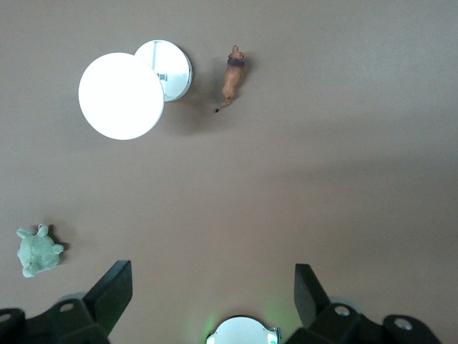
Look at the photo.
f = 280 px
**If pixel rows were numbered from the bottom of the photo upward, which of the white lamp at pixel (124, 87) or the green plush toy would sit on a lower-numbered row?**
The green plush toy

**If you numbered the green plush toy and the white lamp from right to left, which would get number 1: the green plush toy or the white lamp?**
The white lamp

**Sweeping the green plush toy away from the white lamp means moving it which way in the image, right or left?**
Left

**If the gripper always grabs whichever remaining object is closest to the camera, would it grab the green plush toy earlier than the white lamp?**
No

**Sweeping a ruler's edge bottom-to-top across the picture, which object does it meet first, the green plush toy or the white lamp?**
The green plush toy

